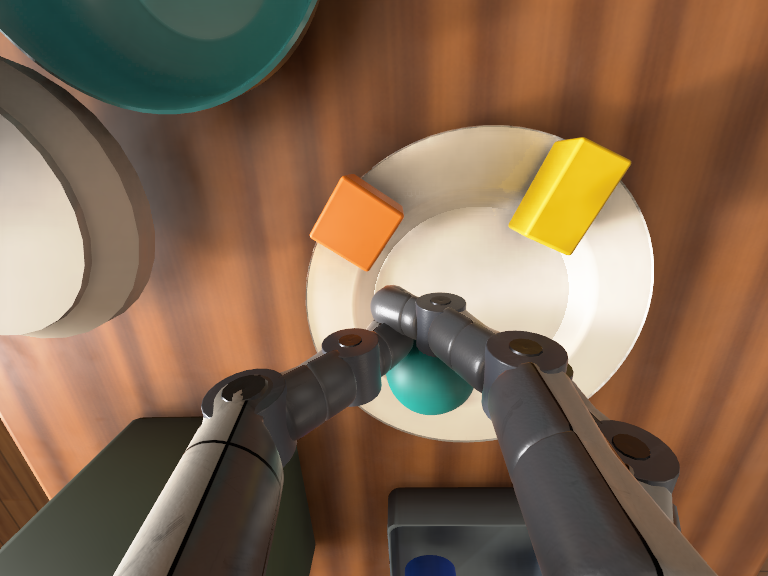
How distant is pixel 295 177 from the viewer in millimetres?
201

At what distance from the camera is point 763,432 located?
25.9cm

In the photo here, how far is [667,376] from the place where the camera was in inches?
9.58

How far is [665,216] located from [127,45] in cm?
32.0

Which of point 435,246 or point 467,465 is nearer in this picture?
point 435,246

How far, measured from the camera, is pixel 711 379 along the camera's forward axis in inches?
9.57

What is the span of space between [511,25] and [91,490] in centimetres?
37.5

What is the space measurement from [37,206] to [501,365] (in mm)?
200

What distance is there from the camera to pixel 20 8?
0.139 meters

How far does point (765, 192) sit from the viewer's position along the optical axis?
0.640ft

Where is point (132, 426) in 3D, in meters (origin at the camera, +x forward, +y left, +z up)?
(0.261, 0.204, -0.112)

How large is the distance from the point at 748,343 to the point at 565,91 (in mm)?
225

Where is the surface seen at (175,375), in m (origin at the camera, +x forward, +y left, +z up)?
(0.258, 0.167, -0.070)

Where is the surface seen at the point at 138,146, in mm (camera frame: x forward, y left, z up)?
(197, 151, 87)

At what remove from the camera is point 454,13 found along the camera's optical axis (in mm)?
169

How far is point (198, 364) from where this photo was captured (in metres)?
0.254

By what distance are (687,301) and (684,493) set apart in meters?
0.193

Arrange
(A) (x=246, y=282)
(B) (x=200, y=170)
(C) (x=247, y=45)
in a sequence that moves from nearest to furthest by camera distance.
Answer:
(C) (x=247, y=45), (B) (x=200, y=170), (A) (x=246, y=282)

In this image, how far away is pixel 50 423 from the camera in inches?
11.06

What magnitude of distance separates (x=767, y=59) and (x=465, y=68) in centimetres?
16.0

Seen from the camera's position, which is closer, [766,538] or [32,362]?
[32,362]

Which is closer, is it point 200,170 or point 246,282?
point 200,170

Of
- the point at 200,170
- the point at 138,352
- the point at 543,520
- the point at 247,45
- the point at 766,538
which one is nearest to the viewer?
the point at 543,520
